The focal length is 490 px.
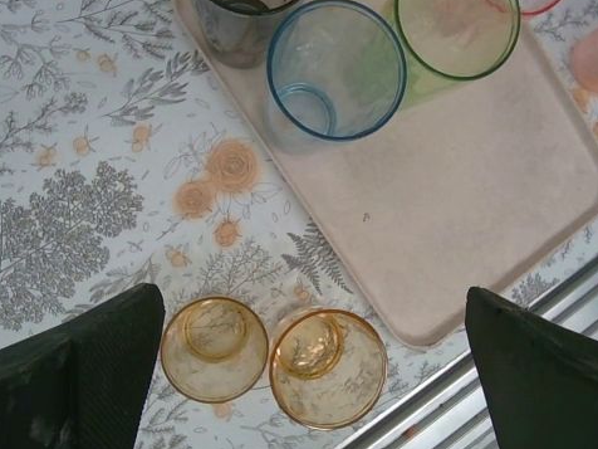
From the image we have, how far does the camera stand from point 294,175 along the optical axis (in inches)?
16.59

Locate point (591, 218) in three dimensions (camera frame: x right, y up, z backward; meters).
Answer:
(0.279, 0.006, -0.462)

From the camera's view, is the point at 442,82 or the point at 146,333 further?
the point at 442,82

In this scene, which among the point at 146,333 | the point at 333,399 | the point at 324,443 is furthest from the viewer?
the point at 324,443

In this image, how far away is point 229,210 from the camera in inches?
16.35

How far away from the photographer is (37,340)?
0.099m

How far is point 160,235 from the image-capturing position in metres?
0.406

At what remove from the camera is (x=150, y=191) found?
15.94 inches

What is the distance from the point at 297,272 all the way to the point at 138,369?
29.8 centimetres

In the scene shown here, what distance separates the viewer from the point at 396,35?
0.290 m

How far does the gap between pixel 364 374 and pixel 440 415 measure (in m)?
0.134

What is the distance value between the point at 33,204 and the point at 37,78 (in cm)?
9.9

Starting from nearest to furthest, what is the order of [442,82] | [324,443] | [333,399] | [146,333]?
1. [146,333]
2. [442,82]
3. [333,399]
4. [324,443]

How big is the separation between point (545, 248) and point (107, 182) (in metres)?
0.397

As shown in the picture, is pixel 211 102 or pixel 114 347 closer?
pixel 114 347

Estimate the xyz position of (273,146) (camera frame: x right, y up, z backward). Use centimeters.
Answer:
(-2.2, 6.6, -41.8)

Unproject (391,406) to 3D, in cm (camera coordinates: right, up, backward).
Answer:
(8.3, -16.4, -43.7)

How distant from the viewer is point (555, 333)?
3.92 inches

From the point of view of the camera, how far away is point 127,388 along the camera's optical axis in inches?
4.78

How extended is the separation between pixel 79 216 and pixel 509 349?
363 millimetres

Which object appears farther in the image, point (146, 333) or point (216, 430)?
point (216, 430)

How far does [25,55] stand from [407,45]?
0.298m

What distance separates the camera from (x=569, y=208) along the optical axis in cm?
46.5
